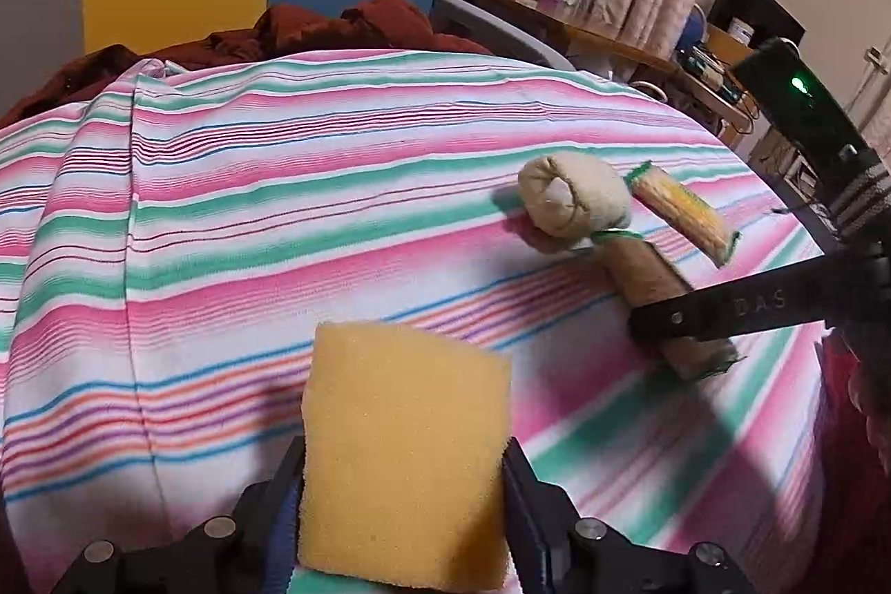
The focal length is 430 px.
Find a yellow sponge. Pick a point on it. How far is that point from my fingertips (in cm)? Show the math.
Where the fingertips would meet: pixel (402, 444), depth ≈ 13.1 cm
Yellow sponge: pixel (403, 409), depth ≈ 10.4 cm
Ahead = object depth − fingertip depth = 10.4 − 13.1 = -2.7 cm
Right of the fingertips ≈ 0.0 cm
Down from the fingertips ≈ -1.6 cm
Distance = √(ahead² + right² + down²) = √((-2.7)² + 0.0² + (-1.6)²) = 3.1 cm
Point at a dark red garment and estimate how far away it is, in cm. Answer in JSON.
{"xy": [384, 23], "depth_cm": 36.9}
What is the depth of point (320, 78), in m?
0.303
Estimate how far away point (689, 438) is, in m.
0.162
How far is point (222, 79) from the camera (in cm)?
28.6
